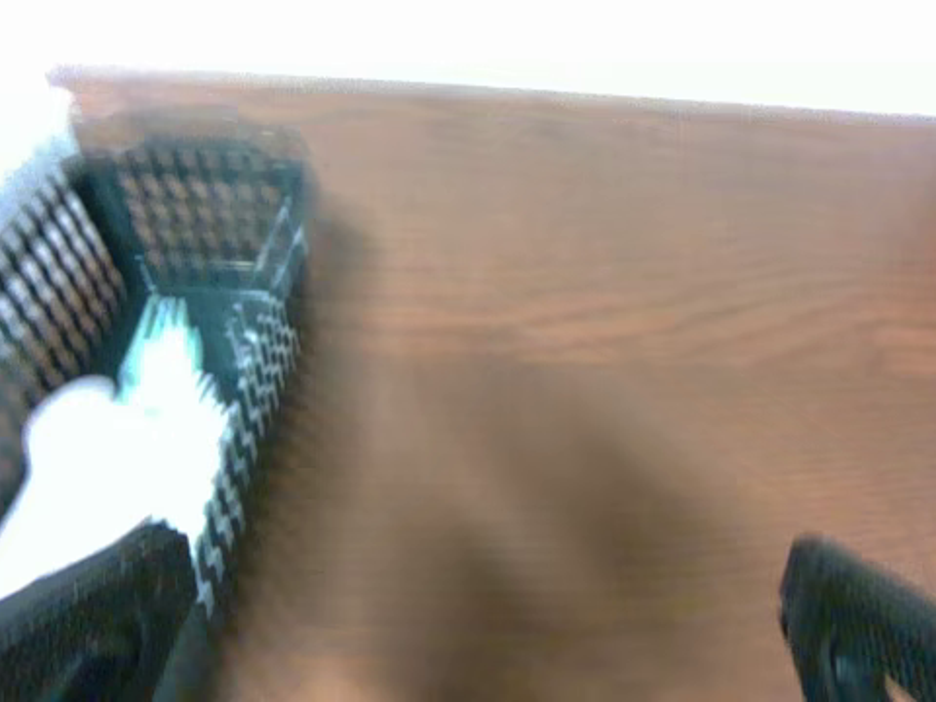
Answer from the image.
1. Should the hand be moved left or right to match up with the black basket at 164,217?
left
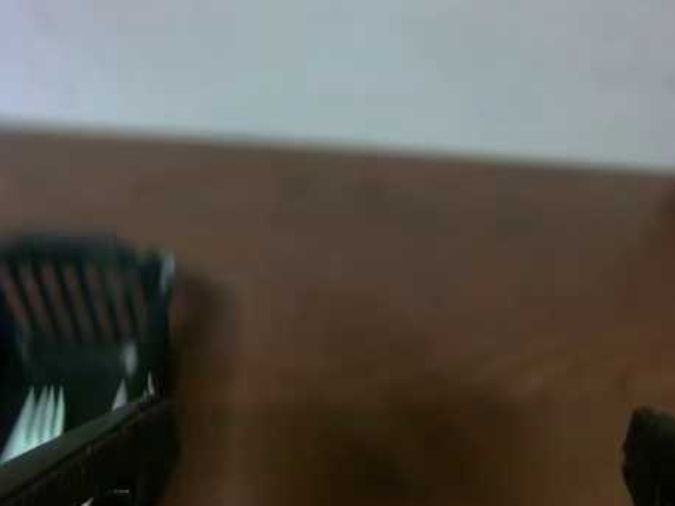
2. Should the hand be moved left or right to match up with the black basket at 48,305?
left
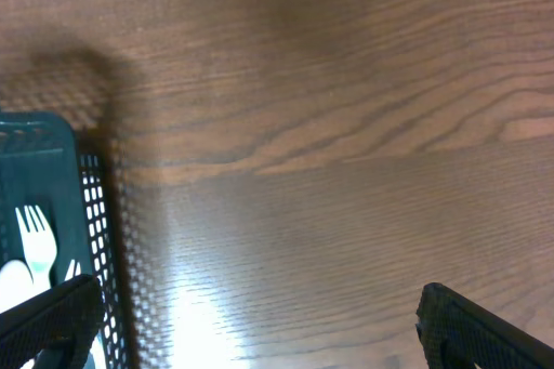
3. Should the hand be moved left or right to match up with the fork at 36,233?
left
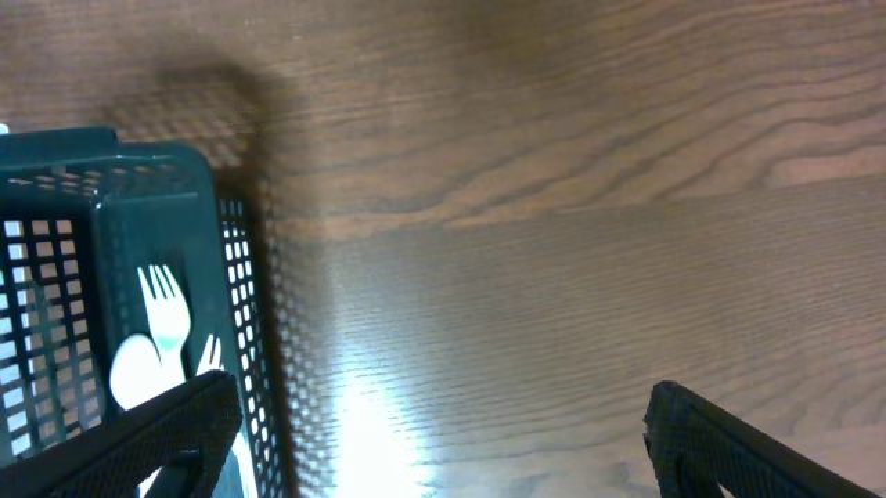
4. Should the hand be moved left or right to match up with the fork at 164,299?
left
